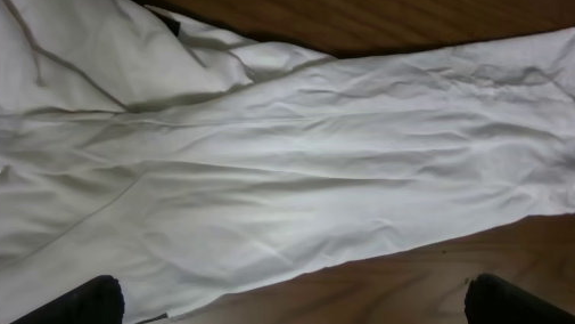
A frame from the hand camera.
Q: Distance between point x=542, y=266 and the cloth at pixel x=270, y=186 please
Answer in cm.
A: 41.7 cm
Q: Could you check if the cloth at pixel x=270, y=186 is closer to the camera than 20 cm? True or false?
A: False
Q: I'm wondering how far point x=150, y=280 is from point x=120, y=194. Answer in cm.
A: 6.4 cm
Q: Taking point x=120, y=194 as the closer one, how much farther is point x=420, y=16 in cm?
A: 6.7 cm
